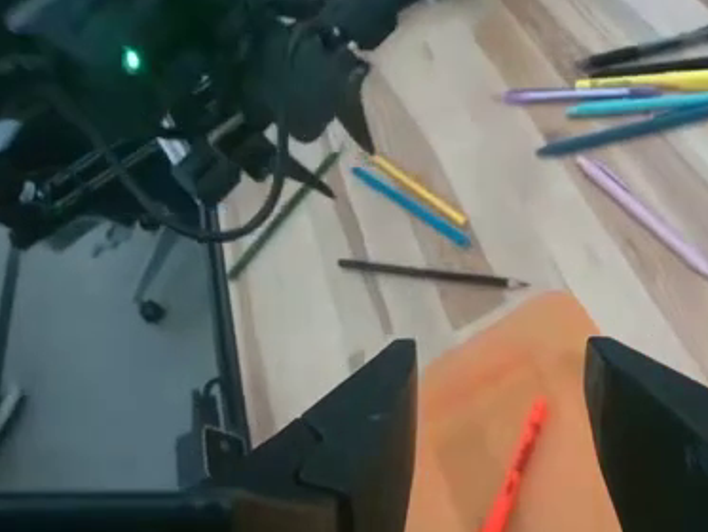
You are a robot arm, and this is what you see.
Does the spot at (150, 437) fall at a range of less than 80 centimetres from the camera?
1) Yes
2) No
2

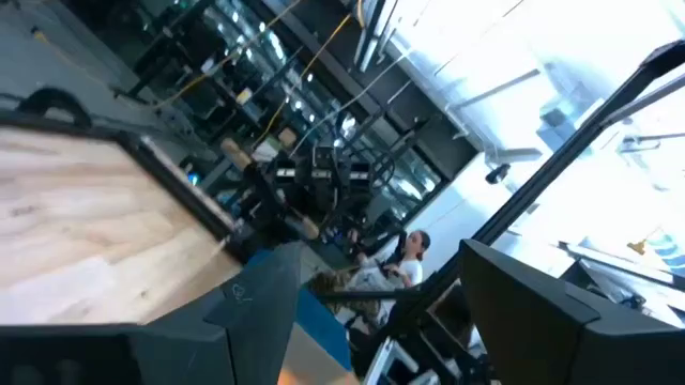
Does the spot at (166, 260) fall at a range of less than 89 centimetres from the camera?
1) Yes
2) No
1

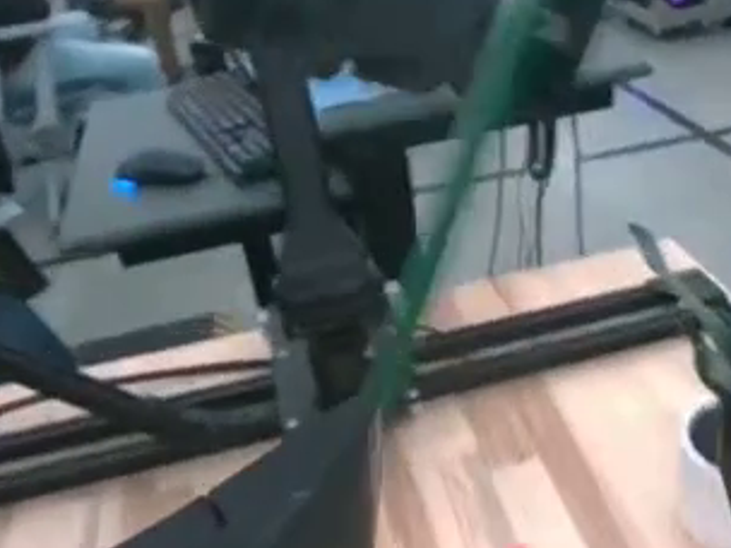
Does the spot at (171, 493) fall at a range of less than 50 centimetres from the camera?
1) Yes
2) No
2

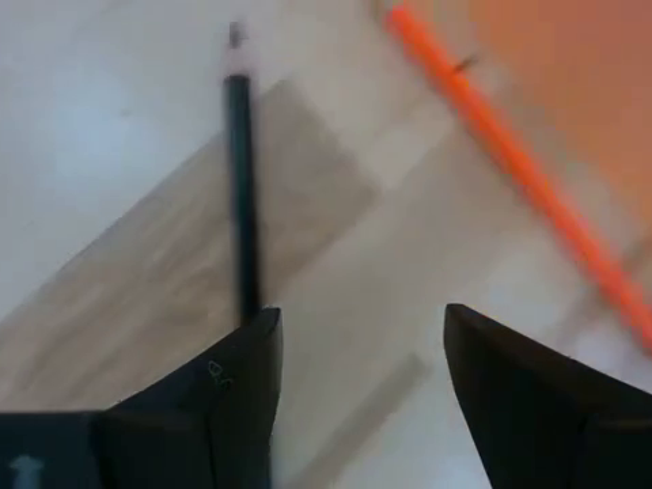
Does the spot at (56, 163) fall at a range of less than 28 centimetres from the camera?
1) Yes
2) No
1

